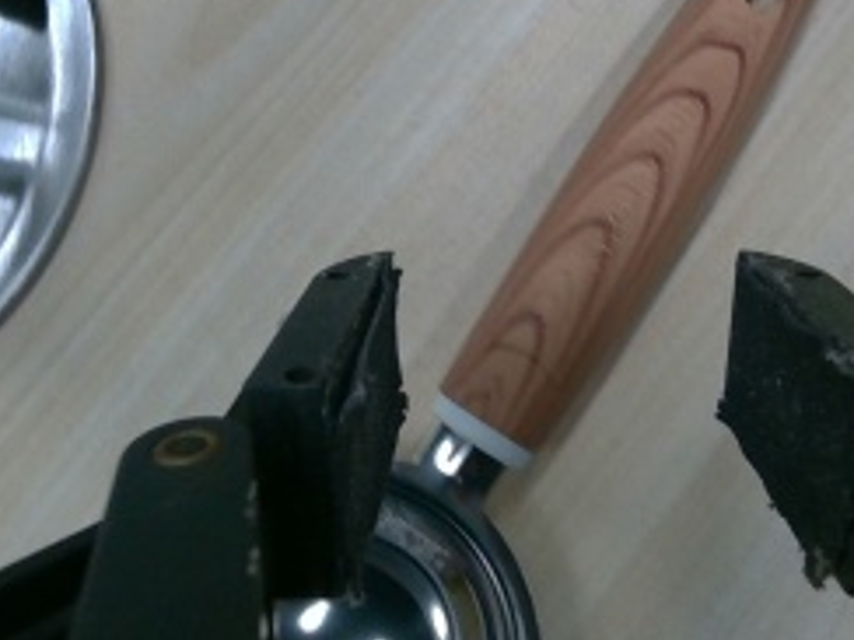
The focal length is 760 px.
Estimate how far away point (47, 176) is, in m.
0.158
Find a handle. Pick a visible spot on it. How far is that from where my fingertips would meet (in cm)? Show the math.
Where the fingertips would meet: pixel (568, 306), depth ≈ 11.4 cm
Handle: pixel (610, 236), depth ≈ 13.7 cm
Forward = object depth - fingertip depth = 13.7 - 11.4 = 2.3 cm
Right of the fingertips ≈ 1.0 cm
Down from the fingertips ≈ -1.1 cm
Distance = √(forward² + right² + down²) = √(2.3² + 1.0² + (-1.1)²) = 2.7 cm
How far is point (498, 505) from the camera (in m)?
0.144
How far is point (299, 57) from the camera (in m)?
0.161
